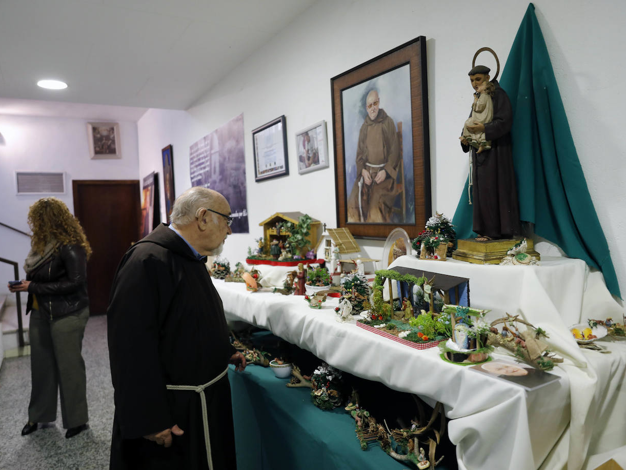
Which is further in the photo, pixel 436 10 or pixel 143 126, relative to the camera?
pixel 143 126

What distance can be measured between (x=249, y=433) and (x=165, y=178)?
204 inches

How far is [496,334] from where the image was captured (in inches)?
57.4

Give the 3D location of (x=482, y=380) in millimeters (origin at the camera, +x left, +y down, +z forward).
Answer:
(-496, 426, 1238)

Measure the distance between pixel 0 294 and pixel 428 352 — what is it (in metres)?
8.15

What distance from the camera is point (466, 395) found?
50.3 inches

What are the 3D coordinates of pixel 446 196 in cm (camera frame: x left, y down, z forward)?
(-70, -20, 222)

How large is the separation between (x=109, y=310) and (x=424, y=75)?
6.24 feet

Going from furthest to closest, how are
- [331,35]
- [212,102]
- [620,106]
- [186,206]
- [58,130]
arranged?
[58,130] > [212,102] > [331,35] > [186,206] > [620,106]

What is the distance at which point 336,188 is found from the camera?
118 inches

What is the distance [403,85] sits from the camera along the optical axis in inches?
93.7

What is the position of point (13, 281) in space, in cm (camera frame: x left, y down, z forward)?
(232, 36, 327)

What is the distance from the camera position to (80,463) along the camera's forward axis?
118 inches

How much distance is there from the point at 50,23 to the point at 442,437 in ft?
12.6

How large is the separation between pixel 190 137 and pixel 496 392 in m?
5.44

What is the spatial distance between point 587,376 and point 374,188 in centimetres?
164

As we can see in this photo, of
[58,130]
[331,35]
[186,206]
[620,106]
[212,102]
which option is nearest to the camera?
[620,106]

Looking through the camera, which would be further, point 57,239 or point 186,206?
point 57,239

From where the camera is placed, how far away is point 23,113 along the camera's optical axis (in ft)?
24.2

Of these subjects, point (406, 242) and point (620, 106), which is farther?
point (406, 242)

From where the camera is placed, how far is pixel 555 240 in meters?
1.71

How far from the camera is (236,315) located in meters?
2.80

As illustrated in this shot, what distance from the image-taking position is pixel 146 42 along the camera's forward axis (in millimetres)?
3669
